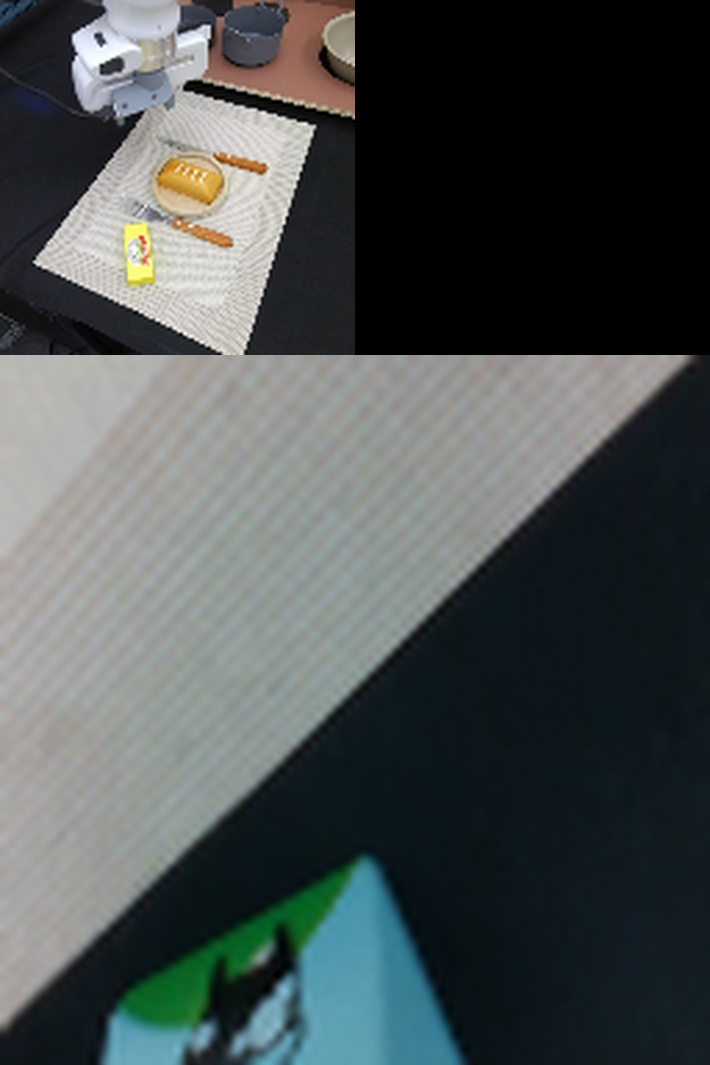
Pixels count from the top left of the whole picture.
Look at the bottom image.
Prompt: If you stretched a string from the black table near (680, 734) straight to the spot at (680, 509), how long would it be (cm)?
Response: about 3 cm

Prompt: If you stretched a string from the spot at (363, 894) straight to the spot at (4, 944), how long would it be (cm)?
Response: about 6 cm

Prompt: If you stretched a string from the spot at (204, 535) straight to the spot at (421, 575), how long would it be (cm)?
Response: about 3 cm

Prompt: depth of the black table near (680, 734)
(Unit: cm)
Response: about 16 cm

